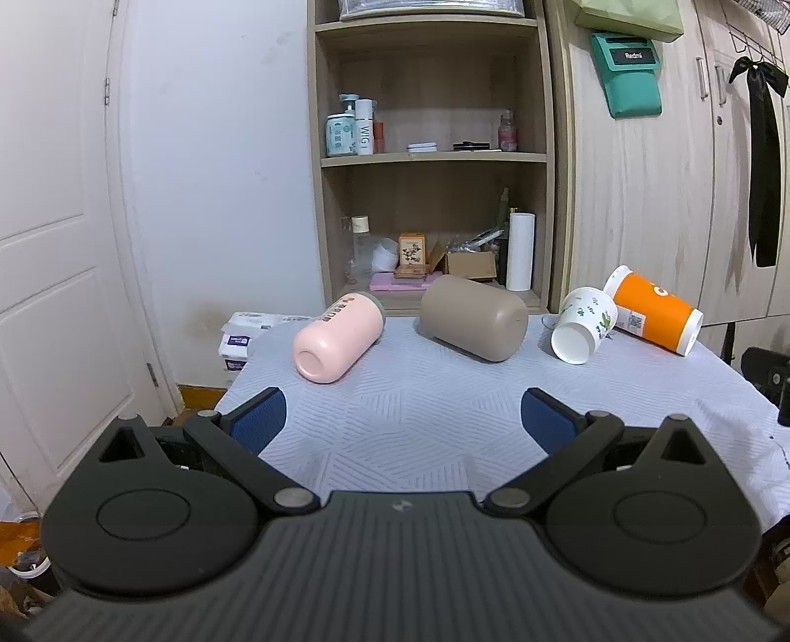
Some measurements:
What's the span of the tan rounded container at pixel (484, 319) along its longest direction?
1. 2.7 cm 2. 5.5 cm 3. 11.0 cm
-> 3. 11.0 cm
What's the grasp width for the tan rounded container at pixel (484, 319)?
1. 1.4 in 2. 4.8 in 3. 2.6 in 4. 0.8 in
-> 3. 2.6 in
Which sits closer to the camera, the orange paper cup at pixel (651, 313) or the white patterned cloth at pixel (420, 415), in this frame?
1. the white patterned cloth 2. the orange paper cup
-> 1. the white patterned cloth
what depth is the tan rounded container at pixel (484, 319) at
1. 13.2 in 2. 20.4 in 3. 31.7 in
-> 1. 13.2 in
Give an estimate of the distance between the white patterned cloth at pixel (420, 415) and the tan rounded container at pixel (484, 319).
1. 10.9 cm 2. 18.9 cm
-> 1. 10.9 cm
